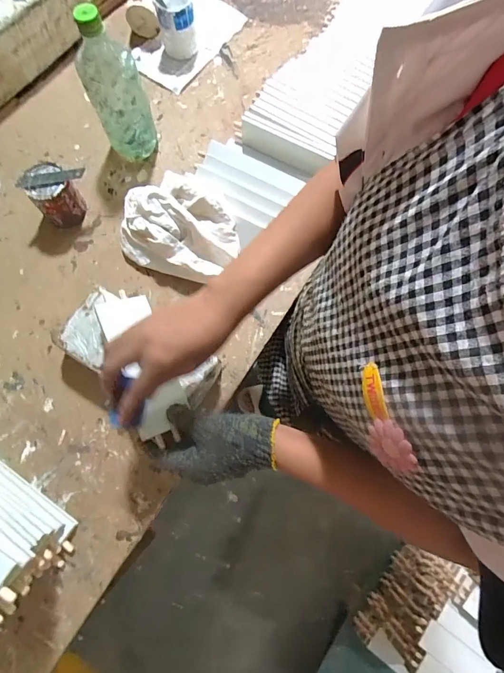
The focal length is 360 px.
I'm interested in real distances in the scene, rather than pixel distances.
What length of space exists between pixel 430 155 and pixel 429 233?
4.8 centimetres

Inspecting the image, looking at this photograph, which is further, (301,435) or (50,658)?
(50,658)

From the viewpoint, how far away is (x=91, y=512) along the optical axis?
48.8 cm

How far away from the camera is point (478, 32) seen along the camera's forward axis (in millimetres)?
185

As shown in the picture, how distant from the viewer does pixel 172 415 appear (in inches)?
16.89

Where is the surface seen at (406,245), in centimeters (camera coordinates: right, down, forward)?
(9.6, -5.6, 22.4)

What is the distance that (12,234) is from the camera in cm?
59.4

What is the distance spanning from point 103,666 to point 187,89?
1.53 m

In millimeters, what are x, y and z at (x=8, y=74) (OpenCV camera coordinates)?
(-428, -461, 636)

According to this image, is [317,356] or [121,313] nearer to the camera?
[317,356]

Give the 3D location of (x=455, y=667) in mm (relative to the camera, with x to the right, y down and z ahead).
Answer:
(465, 754, 826)

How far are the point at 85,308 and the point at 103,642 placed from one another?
1141 mm

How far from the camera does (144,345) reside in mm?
340

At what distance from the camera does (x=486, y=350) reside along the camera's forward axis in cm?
17.7

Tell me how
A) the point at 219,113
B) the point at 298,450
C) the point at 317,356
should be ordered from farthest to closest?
the point at 219,113
the point at 298,450
the point at 317,356

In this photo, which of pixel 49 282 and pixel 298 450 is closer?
pixel 298 450

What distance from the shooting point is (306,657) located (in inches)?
46.77

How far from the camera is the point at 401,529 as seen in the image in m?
0.36

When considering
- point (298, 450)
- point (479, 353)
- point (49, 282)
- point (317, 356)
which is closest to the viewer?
point (479, 353)

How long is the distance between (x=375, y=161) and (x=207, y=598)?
135.6cm

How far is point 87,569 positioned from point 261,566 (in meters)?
0.93

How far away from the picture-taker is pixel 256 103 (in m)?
0.60

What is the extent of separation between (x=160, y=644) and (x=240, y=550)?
35.2 centimetres
